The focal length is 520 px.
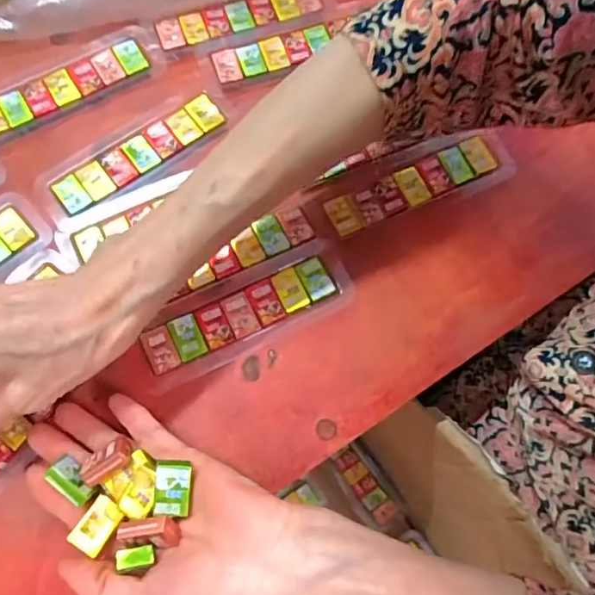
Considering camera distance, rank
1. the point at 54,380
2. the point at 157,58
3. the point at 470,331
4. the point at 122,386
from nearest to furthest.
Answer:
the point at 54,380
the point at 122,386
the point at 470,331
the point at 157,58

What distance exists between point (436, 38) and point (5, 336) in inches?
8.90

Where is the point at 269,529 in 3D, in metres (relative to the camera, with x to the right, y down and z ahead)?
(-0.013, 0.100, 0.217)

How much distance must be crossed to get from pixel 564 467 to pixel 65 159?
393mm

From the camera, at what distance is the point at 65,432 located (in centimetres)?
26.7

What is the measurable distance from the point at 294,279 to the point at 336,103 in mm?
113

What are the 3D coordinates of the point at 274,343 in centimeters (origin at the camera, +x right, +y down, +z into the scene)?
(-1.5, 2.8, 30.9)

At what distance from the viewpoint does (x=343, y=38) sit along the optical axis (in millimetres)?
237

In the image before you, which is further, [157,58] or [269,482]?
[157,58]

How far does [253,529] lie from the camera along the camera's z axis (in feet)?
0.71

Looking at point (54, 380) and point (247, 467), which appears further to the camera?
point (247, 467)

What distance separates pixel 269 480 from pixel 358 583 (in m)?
0.08

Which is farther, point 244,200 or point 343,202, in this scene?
point 343,202

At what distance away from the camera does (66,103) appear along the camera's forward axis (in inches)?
13.53

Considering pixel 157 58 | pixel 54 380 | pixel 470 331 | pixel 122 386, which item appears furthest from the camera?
pixel 157 58

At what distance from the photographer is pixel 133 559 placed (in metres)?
0.22

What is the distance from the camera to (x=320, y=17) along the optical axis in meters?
0.38

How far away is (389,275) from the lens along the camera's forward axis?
0.33 metres

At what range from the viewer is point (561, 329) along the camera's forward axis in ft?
1.21

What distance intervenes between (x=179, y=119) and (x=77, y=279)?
15.9cm

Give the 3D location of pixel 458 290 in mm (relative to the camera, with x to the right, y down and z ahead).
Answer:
(100, -4, 332)

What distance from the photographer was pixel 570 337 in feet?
1.16

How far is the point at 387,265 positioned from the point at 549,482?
0.20m
